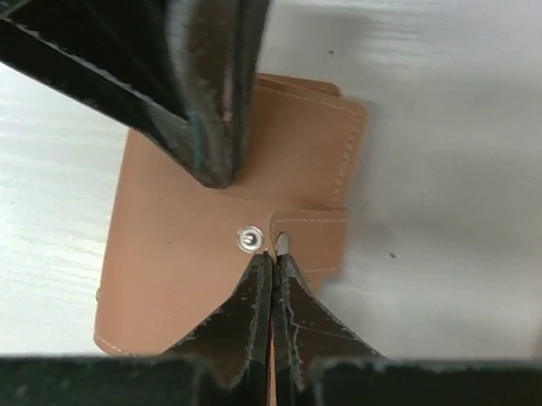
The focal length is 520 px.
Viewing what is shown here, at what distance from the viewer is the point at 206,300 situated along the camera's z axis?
0.17 metres

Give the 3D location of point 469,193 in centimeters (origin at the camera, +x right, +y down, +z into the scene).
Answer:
(6.8, -0.3, 17.6)

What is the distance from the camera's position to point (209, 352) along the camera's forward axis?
7.9cm

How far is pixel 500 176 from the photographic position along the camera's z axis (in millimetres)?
175

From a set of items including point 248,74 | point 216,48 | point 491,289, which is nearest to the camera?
point 216,48

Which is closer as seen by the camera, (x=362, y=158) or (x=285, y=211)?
(x=285, y=211)

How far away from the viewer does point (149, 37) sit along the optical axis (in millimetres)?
110

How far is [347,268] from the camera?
0.18 meters

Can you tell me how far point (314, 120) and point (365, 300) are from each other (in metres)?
0.07

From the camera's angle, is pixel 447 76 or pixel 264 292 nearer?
pixel 264 292

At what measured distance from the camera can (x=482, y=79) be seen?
175 millimetres

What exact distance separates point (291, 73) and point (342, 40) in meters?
0.02

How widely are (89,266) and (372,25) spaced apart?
0.450 ft

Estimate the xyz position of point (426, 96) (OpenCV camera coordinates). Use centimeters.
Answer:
(5.4, -3.7, 17.8)

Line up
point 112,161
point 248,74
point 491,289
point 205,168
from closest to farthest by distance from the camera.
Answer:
point 248,74 → point 205,168 → point 491,289 → point 112,161

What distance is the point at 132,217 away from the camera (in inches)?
6.94

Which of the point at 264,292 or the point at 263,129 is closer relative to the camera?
the point at 264,292

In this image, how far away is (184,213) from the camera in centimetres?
17.0

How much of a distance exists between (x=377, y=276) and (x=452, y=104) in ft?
0.21

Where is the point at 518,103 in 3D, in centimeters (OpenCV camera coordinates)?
(8.4, -3.4, 17.3)

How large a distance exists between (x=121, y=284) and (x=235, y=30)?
0.10 meters

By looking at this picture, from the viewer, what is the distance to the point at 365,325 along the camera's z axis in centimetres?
18.3

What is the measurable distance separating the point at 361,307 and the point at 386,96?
75 mm
